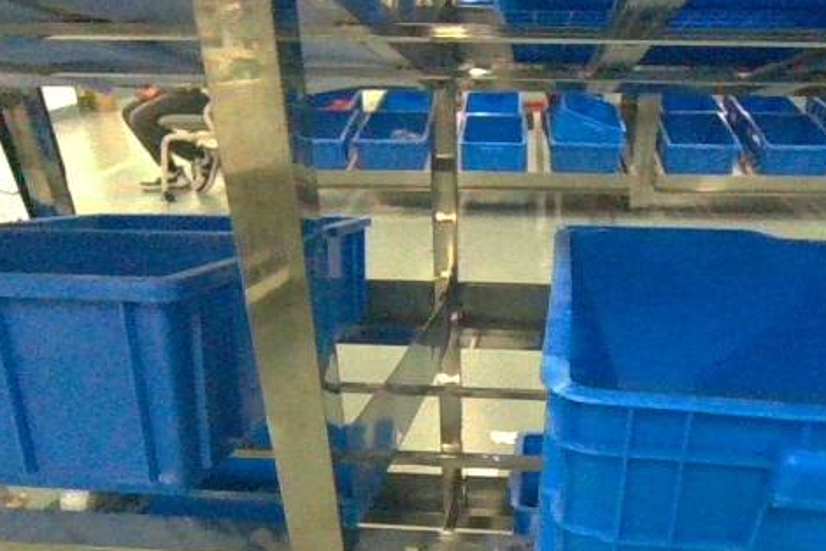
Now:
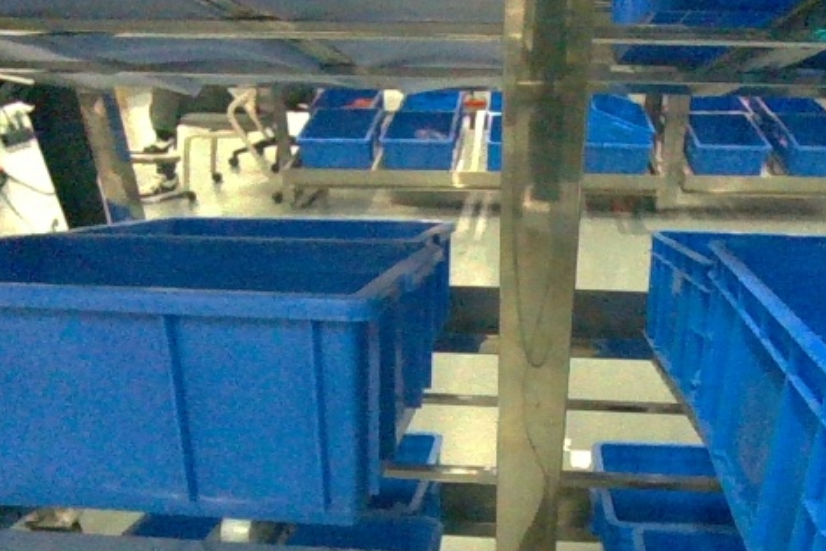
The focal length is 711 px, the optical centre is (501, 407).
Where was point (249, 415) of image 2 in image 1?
[75, 390]
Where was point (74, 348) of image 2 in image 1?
out of view
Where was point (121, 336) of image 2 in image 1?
out of view
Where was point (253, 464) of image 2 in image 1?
[83, 437]
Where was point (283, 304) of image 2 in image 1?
[93, 285]
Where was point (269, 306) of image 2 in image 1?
[80, 287]
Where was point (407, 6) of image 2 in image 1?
hidden
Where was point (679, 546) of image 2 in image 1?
hidden
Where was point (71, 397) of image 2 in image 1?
out of view
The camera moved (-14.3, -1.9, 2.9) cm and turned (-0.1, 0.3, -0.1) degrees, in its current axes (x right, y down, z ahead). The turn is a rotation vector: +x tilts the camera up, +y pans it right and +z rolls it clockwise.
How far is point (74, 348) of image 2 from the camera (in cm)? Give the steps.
In image 1: out of view, so can't triangulate
Depth by eye: about 48.2 cm
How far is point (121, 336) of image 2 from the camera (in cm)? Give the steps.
In image 1: out of view, so can't triangulate
Depth by eye: about 47.5 cm
